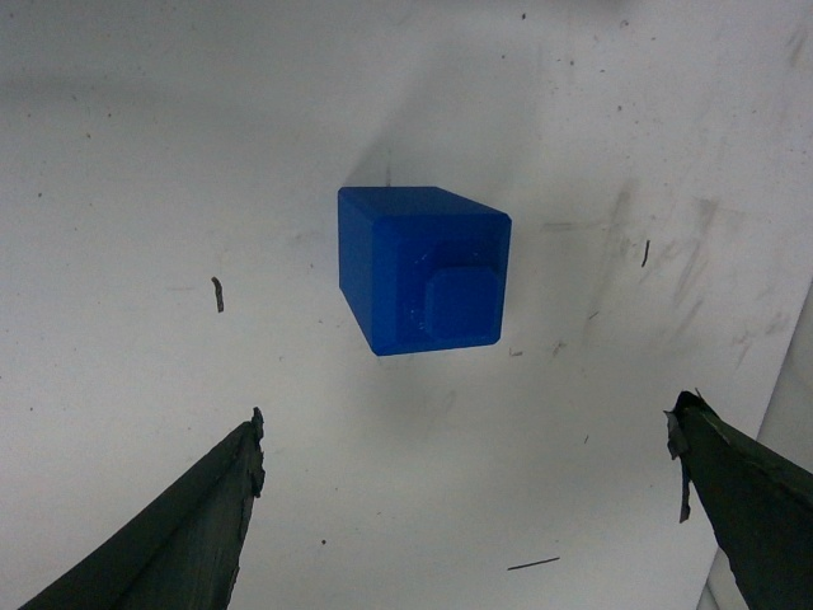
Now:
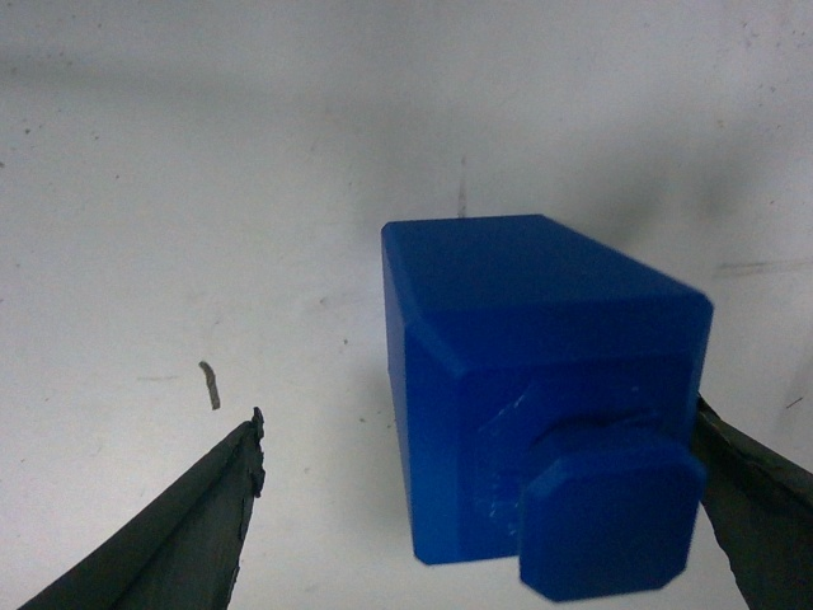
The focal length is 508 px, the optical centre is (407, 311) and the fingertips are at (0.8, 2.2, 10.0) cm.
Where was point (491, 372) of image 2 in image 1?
[410, 244]
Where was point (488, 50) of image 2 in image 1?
[405, 86]
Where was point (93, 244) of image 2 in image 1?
[145, 193]
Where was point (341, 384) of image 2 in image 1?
[307, 295]
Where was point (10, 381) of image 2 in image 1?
[74, 288]
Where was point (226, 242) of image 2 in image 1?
[235, 195]
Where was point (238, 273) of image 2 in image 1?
[241, 217]
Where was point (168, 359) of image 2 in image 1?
[189, 274]
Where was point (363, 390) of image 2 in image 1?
[322, 300]
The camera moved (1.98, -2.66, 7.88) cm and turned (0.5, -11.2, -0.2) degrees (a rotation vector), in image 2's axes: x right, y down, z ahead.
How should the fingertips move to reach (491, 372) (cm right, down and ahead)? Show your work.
Match in image 1: (410, 244)
Lens distortion: small
Without the rotation = (410, 244) rotated by (-0.5, 11.2, 0.2) degrees = (511, 247)
Parallax in y = 247 - 372 = -125 px
Pixels from centre = 247 - 311 = -64 px
Depth = (focal length * move down - pixels from centre * move ahead) / parallax = (508 * (-2.66) - (-64) * 7.88) / (-125) = (-1351.28 - (-504.32)) / (-125) = -846.96 / (-125) = 6.8 cm
Right of the camera = (x - centre x) * depth / focal length = (491 - 407) * 6.8 / 508 = 1.1 cm
Down from the camera = (y - centre y) * depth / focal length = (372 - 311) * 6.8 / 508 = 0.8 cm
From the fingertips = (right, down, depth) - fingertips = (1.1, 0.8, 6.8) - (0.8, 2.2, 10.0) = (0.3, -1.4, -3.2) cm
Between the fingers? no
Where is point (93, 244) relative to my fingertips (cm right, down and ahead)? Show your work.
Match in image 1: (145, 193)
Lens distortion: small
Without the rotation = (145, 193) rotated by (-0.5, 11.2, 0.2) degrees = (261, 206)
Parallax in x = 261 - 93 = 168 px
Pixels from centre = 261 - 407 = -146 px
Depth = (focal length * move right - pixels from centre * move ahead) / parallax = (508 * 1.98 - (-146) * 7.88) / 168 = (1005.84 - (-1150.48)) / 168 = 2156.32 / 168 = 12.8 cm
Right of the camera = (x - centre x) * depth / focal length = (93 - 407) * 12.8 / 508 = -7.9 cm
Down from the camera = (y - centre y) * depth / focal length = (244 - 311) * 12.8 / 508 = -1.7 cm
From the fingertips = (right, down, depth) - fingertips = (-7.9, -1.7, 12.8) - (0.8, 2.2, 10.0) = (-8.7, -3.9, 2.8) cm
Between the fingers? no
